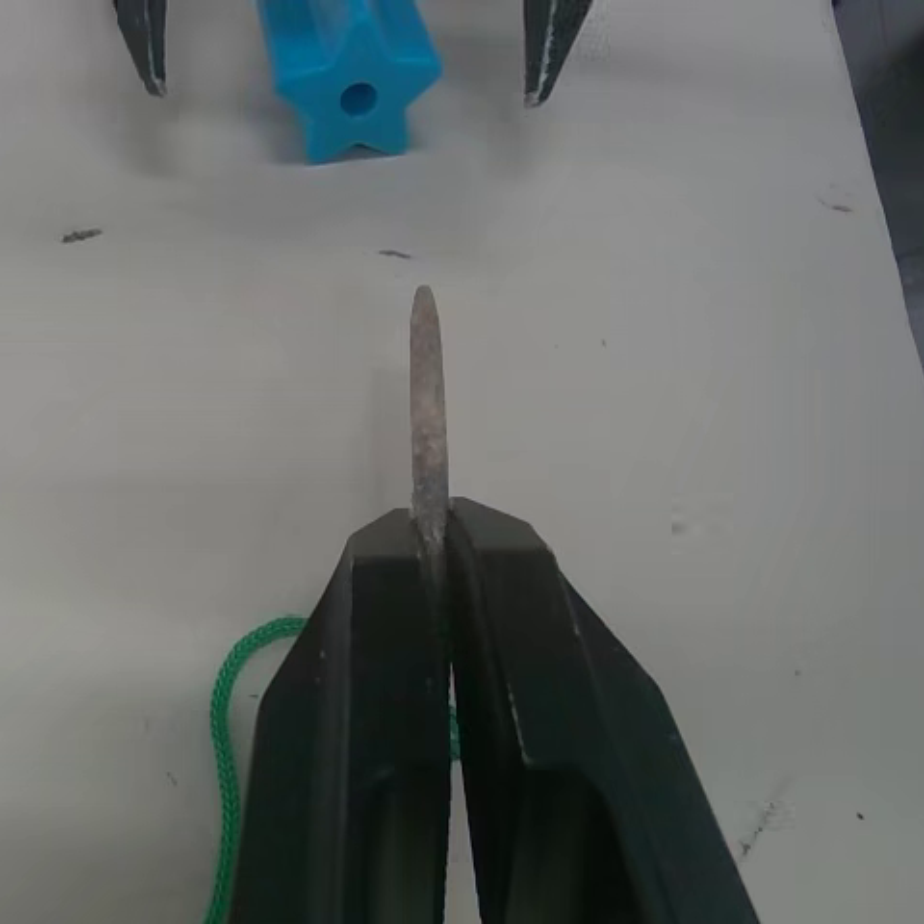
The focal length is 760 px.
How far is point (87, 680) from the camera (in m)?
0.112
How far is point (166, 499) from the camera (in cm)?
12.5
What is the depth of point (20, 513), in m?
0.123
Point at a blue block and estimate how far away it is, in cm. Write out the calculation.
Location: (353, 62)
Edges: (274, 82), (439, 65)
Size in pixels = √((439 − 274)² + (82 − 65)²) = 166 px
Real size ≈ 3.1 cm
Depth = focal length × real size / size in pixels = 760 × 3.1 / 166 = 14.2 cm
